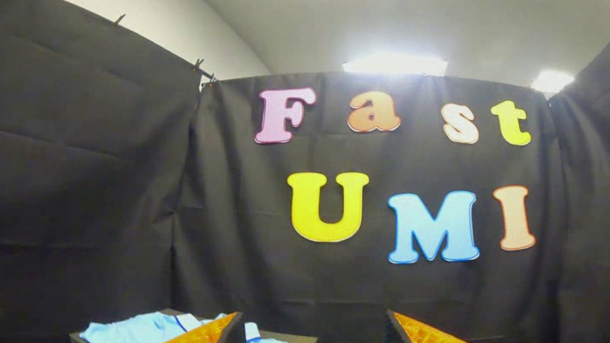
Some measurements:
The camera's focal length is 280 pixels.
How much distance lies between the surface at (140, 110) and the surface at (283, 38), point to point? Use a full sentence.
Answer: The surface at (140, 110) and the surface at (283, 38) are 188.7 centimeters apart.
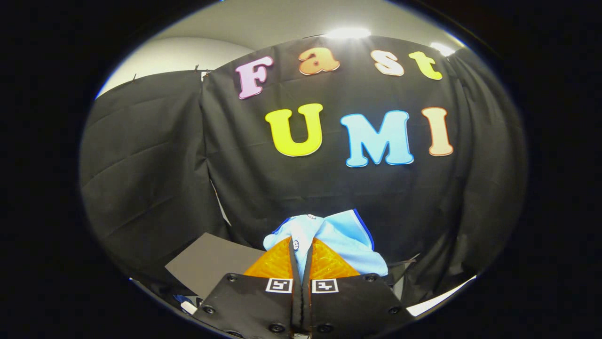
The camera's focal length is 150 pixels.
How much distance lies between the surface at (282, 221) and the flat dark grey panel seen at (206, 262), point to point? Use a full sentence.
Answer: The surface at (282, 221) and the flat dark grey panel seen at (206, 262) are 60.9 centimeters apart.
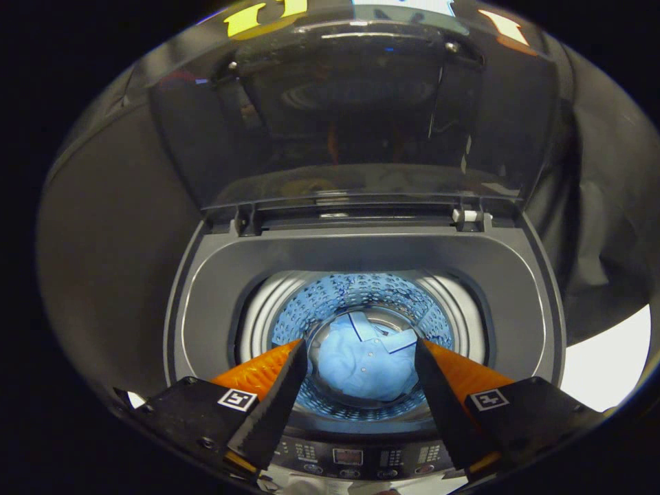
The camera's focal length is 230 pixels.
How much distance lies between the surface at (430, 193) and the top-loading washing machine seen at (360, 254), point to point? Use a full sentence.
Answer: The surface at (430, 193) and the top-loading washing machine seen at (360, 254) are 9.5 centimeters apart.
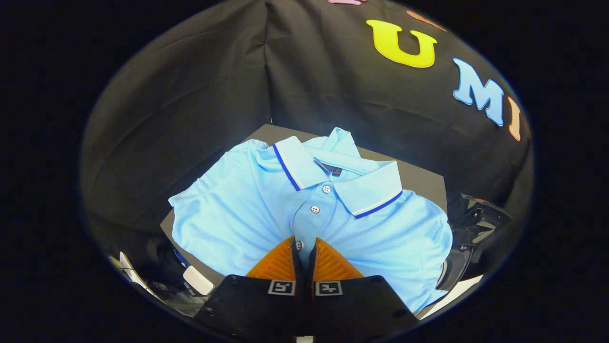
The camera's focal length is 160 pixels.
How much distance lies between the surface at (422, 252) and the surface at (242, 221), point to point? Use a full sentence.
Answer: The surface at (422, 252) and the surface at (242, 221) are 23.5 centimeters apart.
